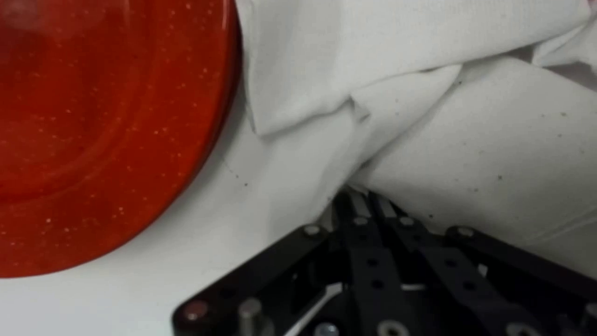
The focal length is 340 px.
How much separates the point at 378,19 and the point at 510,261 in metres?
0.103

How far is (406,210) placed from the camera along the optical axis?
0.161 meters

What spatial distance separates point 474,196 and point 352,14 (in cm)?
9.6

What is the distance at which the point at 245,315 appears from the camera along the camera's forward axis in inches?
3.42

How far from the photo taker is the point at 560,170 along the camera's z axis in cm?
14.8

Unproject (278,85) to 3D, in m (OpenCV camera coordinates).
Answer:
(-0.009, -0.036, 0.151)

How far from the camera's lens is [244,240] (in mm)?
199

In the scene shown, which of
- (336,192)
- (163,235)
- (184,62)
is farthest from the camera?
(163,235)

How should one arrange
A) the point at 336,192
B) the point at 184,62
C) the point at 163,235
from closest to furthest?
1. the point at 184,62
2. the point at 336,192
3. the point at 163,235

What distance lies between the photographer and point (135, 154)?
0.515 ft

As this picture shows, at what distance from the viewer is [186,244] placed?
0.660 feet

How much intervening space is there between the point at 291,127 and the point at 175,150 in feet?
0.190

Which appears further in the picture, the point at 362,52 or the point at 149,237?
the point at 149,237

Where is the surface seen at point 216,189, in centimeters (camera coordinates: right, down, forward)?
(-4.5, 1.2, 18.9)

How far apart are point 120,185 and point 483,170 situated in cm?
16.6

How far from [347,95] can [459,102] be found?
4.9cm

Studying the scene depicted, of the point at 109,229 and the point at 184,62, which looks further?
the point at 109,229

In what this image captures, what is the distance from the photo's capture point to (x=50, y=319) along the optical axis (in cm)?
22.2

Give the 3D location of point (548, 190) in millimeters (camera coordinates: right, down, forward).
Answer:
(111, 10, 152)

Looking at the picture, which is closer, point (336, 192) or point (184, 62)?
point (184, 62)

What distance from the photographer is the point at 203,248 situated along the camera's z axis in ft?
0.662

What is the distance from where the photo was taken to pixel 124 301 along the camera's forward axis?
216 millimetres
